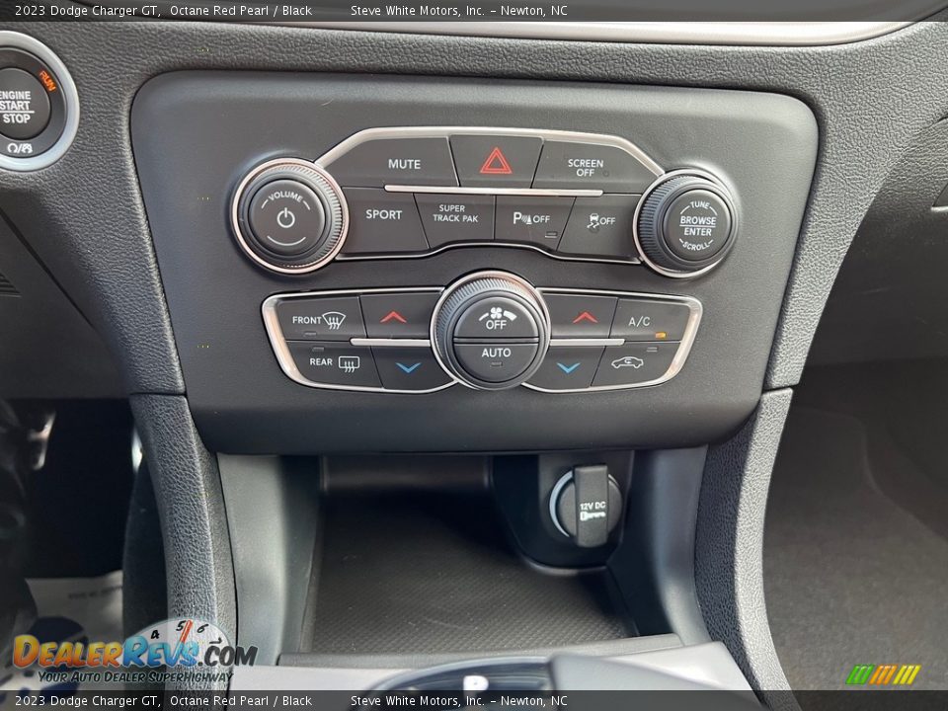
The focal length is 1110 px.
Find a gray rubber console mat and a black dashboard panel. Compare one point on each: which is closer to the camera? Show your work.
Gray rubber console mat: pixel (441, 584), depth: about 52.7 cm
Black dashboard panel: pixel (458, 418), depth: about 45.8 cm
Comparison: 45.8 < 52.7
Closer: black dashboard panel
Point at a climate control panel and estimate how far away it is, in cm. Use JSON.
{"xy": [484, 201], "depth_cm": 41.7}
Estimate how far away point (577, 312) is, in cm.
43.9
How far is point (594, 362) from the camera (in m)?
0.448
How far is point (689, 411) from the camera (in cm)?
46.8
